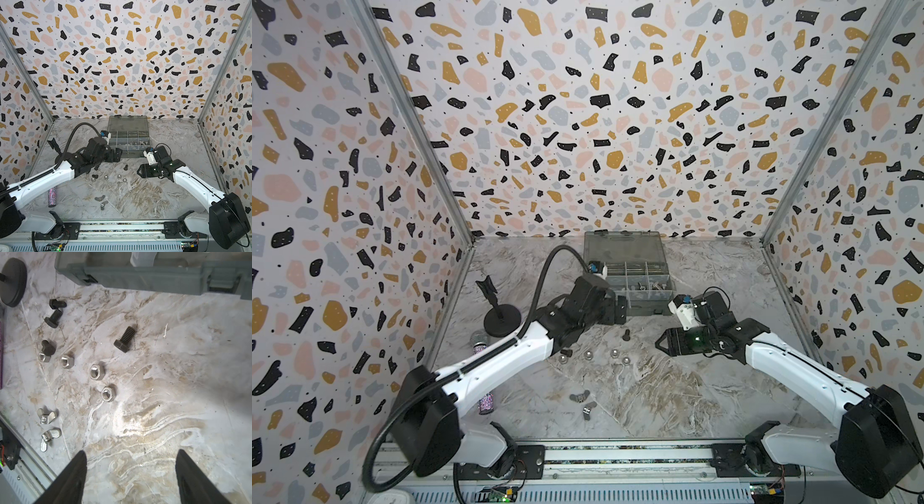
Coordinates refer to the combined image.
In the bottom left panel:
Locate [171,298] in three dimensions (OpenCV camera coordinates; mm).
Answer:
(61, -99, 185)

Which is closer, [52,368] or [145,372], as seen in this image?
[145,372]

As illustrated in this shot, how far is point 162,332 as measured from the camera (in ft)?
0.622

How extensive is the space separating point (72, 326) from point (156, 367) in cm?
18.6

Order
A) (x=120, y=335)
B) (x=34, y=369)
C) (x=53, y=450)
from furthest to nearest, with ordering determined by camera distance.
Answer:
(x=34, y=369), (x=53, y=450), (x=120, y=335)

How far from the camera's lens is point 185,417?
0.570 feet

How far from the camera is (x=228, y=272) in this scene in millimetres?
116

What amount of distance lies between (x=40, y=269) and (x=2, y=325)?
0.209 metres

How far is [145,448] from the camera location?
0.199m

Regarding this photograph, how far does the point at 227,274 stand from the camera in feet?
0.385

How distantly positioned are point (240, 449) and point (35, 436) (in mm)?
382

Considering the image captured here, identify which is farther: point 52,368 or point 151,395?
point 52,368

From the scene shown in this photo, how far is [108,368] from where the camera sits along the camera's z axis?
0.234 meters

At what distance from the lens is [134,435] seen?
0.684ft

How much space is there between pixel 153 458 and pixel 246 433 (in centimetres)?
11.2

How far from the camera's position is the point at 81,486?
3.45 inches

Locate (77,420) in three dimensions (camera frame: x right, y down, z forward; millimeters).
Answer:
(-89, 73, 267)
